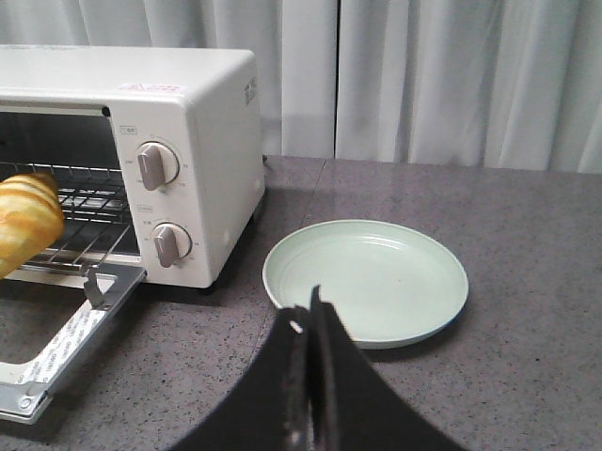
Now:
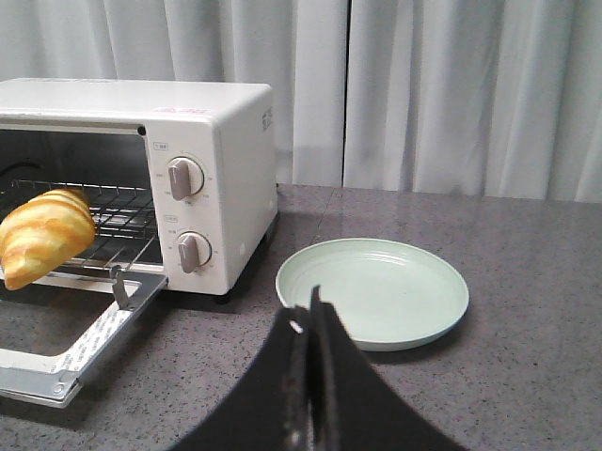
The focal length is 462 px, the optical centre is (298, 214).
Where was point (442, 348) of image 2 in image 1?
[439, 342]
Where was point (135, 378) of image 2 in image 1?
[113, 382]
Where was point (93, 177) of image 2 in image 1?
[66, 152]
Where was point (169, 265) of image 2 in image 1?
[147, 257]
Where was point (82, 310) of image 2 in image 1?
[56, 304]
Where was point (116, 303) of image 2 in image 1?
[88, 301]
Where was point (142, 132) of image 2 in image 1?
[107, 114]
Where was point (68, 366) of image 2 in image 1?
[36, 377]
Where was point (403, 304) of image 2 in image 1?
[398, 293]
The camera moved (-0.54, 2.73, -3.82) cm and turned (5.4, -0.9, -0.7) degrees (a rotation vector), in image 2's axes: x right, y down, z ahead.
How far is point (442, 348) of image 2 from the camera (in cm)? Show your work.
Match in image 1: (439, 342)
Lens distortion: small
Without the rotation = (439, 342) rotated by (-5.4, 0.9, 0.7) degrees = (450, 393)
Shift in y = 393 - 348 = 45 px
Pixels from centre = 393 - 214 = 179 px
Depth = (focal length * move down - pixels from centre * move ahead) / shift = (462 * 2.73 - 179 * (-3.82)) / 45 = (1261.26 - (-683.78)) / 45 = 1945.04 / 45 = 43.2 cm
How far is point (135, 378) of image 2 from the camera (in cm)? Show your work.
Match in image 1: (113, 382)
Lens distortion: small
Without the rotation = (113, 382) rotated by (-5.4, 0.9, 0.7) degrees = (112, 430)
Shift in y = 430 - 378 = 52 px
Pixels from centre = 430 - 214 = 216 px
Depth = (focal length * move down - pixels from centre * move ahead) / shift = (462 * 2.73 - 216 * (-3.82)) / 52 = (1261.26 - (-825.12)) / 52 = 2086.38 / 52 = 40.1 cm
